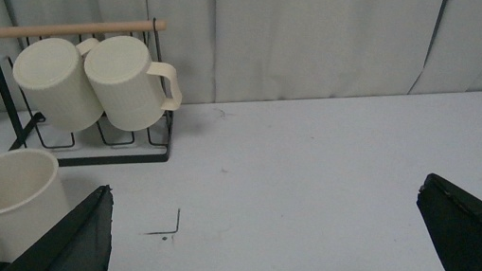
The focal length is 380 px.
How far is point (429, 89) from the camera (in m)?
0.645
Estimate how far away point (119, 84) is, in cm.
41.6
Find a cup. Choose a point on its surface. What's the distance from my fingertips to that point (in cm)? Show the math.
Where the fingertips would meet: pixel (250, 187), depth ≈ 10.0 cm
Cup: pixel (123, 75), depth ≈ 41.7 cm
Forward = object depth − fingertip depth = 41.7 − 10.0 = 31.7 cm
Right of the fingertips ≈ -11.5 cm
Down from the fingertips ≈ -5.3 cm
Total distance = √(forward² + right² + down²) = √(31.7² + (-11.5)² + (-5.3)²) = 34.1 cm
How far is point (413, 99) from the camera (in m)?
0.644
